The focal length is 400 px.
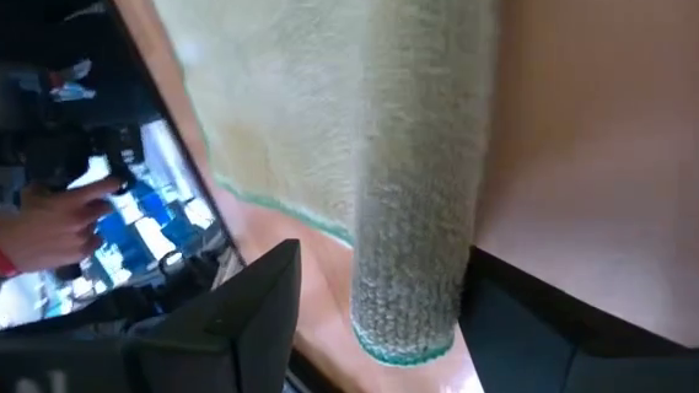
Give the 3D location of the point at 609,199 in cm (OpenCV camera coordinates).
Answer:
(5.0, 0.1, 7.8)

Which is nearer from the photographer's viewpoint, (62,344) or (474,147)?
(62,344)

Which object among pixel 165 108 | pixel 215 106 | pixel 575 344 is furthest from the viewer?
pixel 165 108

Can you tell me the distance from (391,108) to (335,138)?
0.055 metres

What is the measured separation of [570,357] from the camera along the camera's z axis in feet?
0.216

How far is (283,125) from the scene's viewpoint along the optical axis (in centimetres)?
15.9

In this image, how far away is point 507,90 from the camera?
0.084 meters

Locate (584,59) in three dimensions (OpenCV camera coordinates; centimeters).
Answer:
(4.0, -2.3, 6.9)

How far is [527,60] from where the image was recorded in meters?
0.078

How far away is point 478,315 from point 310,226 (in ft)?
0.376

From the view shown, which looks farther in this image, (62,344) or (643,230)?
(643,230)

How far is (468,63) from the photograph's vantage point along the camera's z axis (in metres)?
0.079

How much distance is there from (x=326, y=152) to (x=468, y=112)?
0.070m

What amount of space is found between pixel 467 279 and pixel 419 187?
0.099 ft

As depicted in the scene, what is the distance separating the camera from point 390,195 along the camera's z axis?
0.287 feet

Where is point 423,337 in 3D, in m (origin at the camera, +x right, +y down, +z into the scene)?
(0.018, 0.034, 0.096)

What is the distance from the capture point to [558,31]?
70mm

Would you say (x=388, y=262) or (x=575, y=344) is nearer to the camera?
(x=575, y=344)

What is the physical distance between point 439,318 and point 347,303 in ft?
0.427

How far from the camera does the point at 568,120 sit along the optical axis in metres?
0.077

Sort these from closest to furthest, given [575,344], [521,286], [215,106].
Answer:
1. [575,344]
2. [521,286]
3. [215,106]

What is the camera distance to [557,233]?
0.091m
